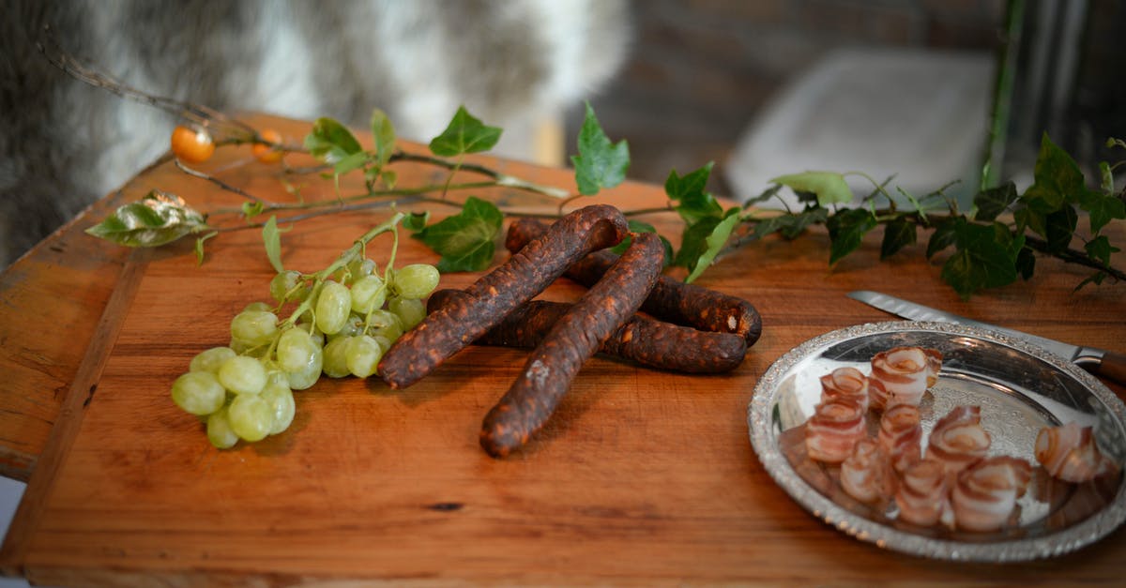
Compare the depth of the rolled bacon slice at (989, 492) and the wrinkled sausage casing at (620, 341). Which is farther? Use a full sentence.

Between the rolled bacon slice at (989, 492) and the wrinkled sausage casing at (620, 341), the more distant from the lens is the wrinkled sausage casing.

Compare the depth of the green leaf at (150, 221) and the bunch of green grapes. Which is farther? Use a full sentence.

Between the green leaf at (150, 221) and the bunch of green grapes, the more distant from the lens is the green leaf.

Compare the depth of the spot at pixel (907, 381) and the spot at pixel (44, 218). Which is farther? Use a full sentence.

Between the spot at pixel (907, 381) and the spot at pixel (44, 218), the more distant from the lens is the spot at pixel (44, 218).

